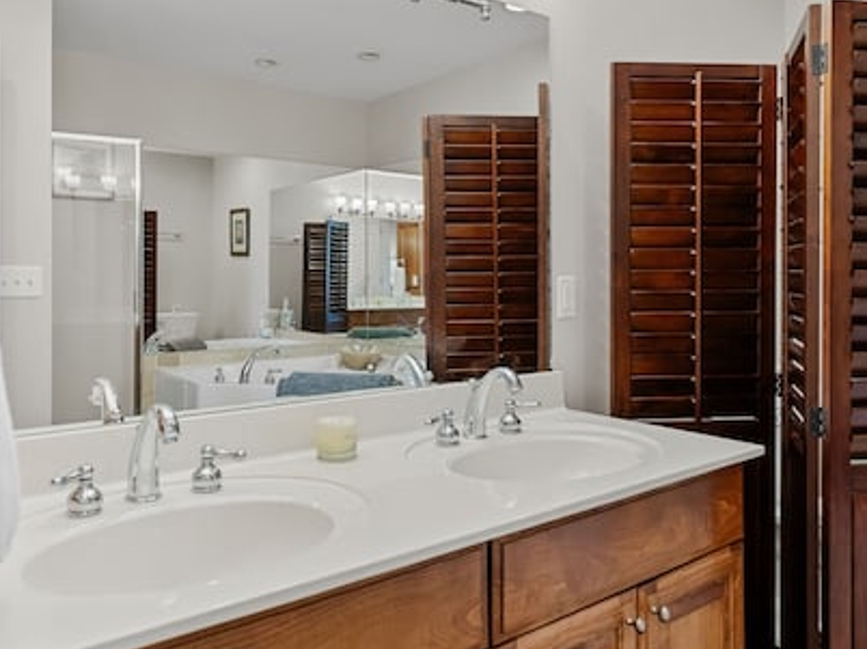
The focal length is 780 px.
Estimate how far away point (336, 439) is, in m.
1.611
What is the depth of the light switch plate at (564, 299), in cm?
225.4
